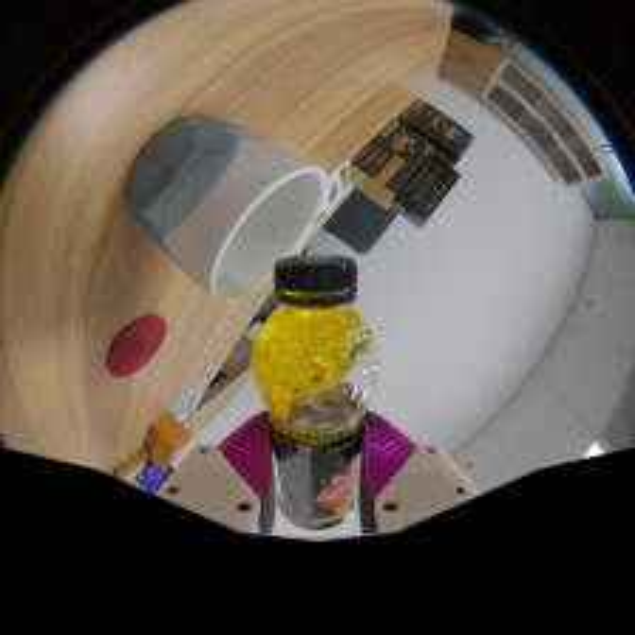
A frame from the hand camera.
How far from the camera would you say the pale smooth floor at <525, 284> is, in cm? 141.0 centimetres.
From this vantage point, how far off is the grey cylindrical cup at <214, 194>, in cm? 8.1 centimetres.
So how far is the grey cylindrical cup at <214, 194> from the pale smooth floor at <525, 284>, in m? 2.141 metres.
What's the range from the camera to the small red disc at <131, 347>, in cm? 20.2 centimetres.
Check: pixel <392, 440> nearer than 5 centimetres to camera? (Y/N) N.
